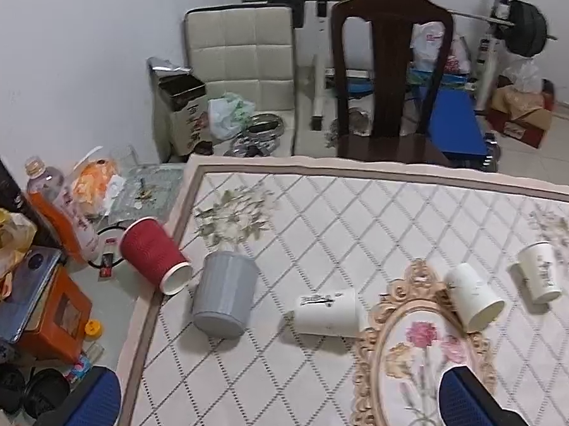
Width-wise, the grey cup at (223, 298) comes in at 78 millimetres.
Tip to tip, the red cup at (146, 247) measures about 128 millimetres.
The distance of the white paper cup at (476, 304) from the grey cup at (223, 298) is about 347 millimetres.
